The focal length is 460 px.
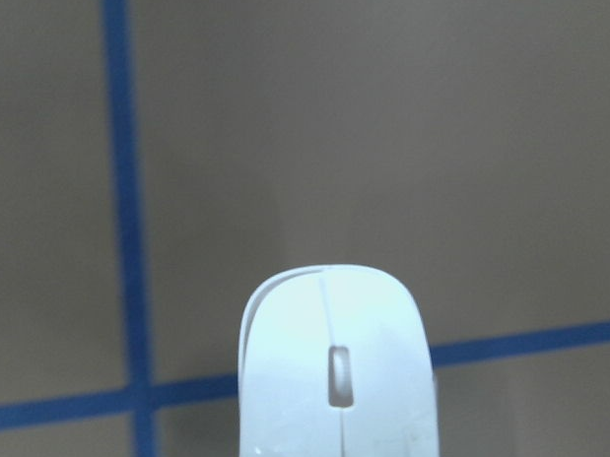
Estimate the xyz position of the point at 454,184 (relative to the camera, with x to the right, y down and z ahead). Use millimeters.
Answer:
(67, -20, 206)

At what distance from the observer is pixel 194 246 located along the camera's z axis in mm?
191

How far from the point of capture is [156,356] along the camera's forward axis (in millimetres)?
189

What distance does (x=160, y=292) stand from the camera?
0.189 metres

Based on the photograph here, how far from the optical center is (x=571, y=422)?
0.216m

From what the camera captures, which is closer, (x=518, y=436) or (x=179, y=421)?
(x=179, y=421)

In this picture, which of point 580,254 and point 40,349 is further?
point 580,254

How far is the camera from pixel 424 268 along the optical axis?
204 mm

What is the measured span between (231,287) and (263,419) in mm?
62

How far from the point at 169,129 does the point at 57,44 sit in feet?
0.176

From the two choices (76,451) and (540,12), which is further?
(540,12)

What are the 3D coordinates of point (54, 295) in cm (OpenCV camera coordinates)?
(-10.1, 2.7, 18.3)

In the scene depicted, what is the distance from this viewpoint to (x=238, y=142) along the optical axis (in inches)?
7.62

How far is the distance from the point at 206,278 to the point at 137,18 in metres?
0.109

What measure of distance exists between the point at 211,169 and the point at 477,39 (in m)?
0.132

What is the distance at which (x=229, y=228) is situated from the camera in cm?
19.3

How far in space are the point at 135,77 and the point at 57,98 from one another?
0.104 ft

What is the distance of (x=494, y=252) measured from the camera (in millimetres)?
208

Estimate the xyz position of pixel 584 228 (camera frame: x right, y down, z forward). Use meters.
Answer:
(0.131, 0.000, 0.214)

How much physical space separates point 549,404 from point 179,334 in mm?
173

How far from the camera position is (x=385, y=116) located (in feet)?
0.661
